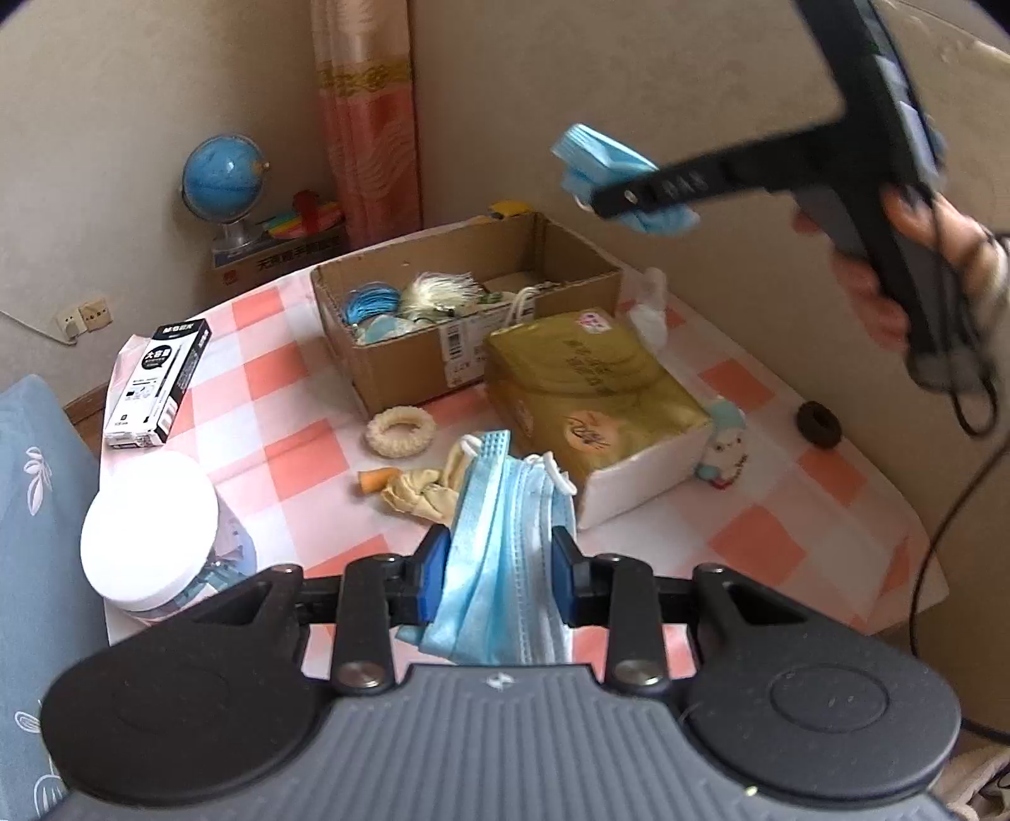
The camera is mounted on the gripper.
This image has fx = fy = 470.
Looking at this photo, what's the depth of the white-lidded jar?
195 mm
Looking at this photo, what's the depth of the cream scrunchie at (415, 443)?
316 mm
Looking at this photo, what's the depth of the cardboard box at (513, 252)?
458 mm
